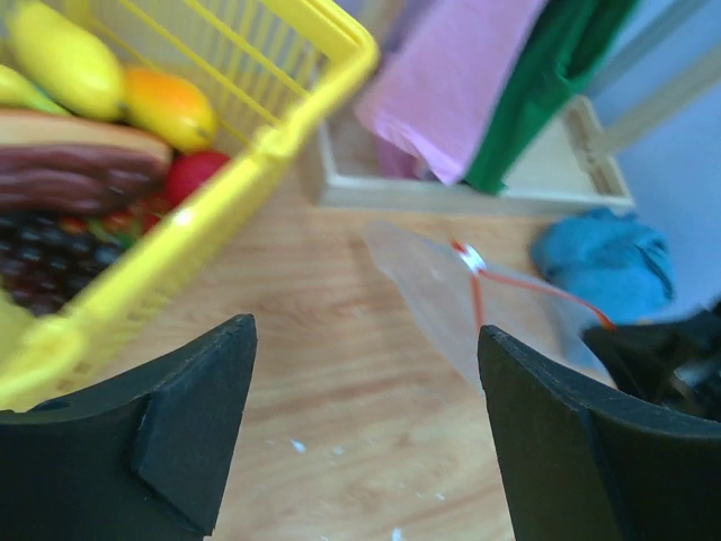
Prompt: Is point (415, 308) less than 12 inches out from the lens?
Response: No.

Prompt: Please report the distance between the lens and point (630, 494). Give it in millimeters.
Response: The depth is 63 millimeters.

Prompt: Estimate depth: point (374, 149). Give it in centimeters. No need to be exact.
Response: Maybe 62 centimeters.

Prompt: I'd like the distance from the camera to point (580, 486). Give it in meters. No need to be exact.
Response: The depth is 0.08 meters.

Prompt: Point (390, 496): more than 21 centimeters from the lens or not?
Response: Yes.

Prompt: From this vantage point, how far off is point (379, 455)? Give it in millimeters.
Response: It's about 462 millimeters away.

